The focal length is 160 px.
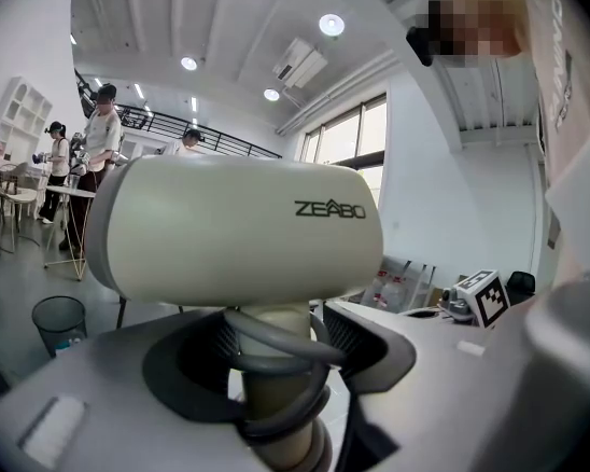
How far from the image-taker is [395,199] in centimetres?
250.6

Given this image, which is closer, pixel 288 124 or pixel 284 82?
pixel 284 82

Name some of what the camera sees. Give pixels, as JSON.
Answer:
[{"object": "cream hair dryer", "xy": [234, 232]}]

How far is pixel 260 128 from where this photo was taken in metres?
5.690

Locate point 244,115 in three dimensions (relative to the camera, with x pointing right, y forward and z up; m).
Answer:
(-1.918, 5.244, 4.720)

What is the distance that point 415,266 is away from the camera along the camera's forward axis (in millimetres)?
1765

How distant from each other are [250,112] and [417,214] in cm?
652.1

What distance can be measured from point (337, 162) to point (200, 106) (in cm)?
594.0

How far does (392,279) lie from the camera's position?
190.1 centimetres

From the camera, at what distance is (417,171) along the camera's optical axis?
7.209 feet

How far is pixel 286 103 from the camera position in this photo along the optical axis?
510.9 cm

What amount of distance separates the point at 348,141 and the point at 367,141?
2.165 ft

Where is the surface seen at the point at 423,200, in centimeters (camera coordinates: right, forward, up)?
(197.7, 211.5, 50.7)

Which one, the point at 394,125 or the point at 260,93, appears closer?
the point at 394,125

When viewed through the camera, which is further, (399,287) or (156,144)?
(156,144)

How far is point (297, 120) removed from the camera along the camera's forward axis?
5.086 meters

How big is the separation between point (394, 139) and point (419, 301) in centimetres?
275.3

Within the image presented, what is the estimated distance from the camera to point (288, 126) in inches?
218.55
